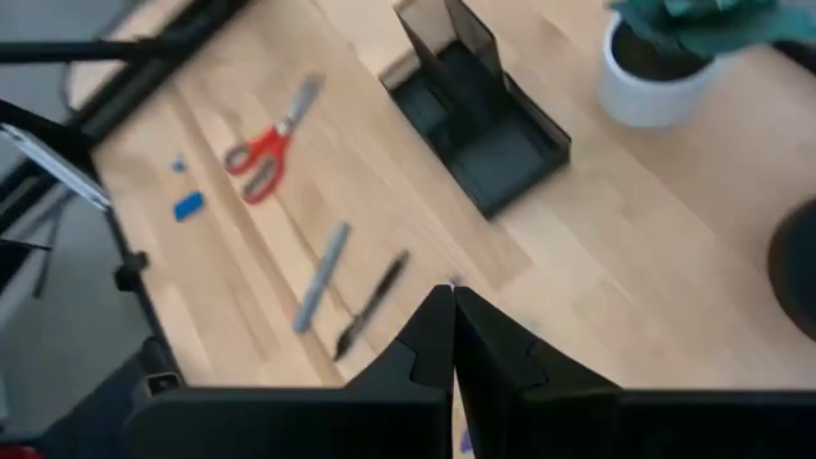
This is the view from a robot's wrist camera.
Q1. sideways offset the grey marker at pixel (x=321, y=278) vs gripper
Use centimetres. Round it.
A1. Left 11 cm.

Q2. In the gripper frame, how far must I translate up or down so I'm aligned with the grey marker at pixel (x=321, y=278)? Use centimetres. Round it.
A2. Down 16 cm.

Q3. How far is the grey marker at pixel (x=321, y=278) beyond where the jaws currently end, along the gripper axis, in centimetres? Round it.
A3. 32 cm.

